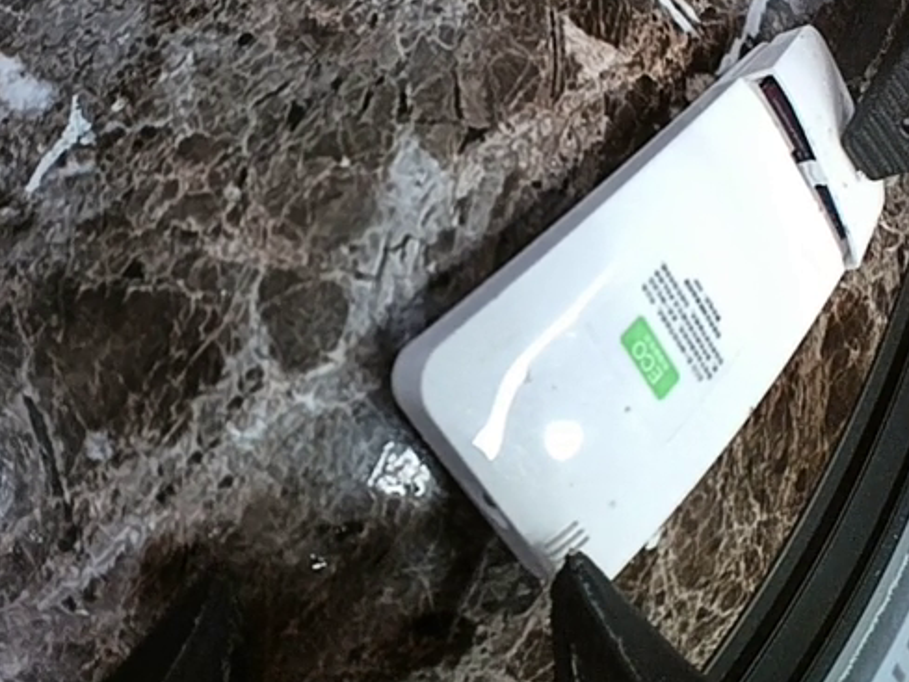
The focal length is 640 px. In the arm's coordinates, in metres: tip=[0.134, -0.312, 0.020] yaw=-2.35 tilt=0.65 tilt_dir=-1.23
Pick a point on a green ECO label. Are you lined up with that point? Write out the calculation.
Green ECO label: pixel (638, 339)
Spot straight below the gripper: (380, 570)
Error right in the picture ≈ 0.041 m
Error up in the picture ≈ 0.040 m
Picture right, in the arm's axes = (cos(yaw), sin(yaw)) = (cos(-2.35), sin(-2.35)) = (-0.703, -0.711)
Picture up, in the arm's axes = (-sin(yaw), cos(yaw)) = (0.711, -0.703)
Move = error right × picture right + error up × picture up = 0.041 × (-0.703, -0.711) + 0.040 × (0.711, -0.703) = (0.000, -0.057) m
Target = tip + move = (0.134, -0.312) + (0.000, -0.057) = (0.134, -0.369) m
Length of the move = √(0.000² + (-0.057)²) = 0.057 m
Lined up (within 0.02 m)? 0.057 ≥ 0.02, so no
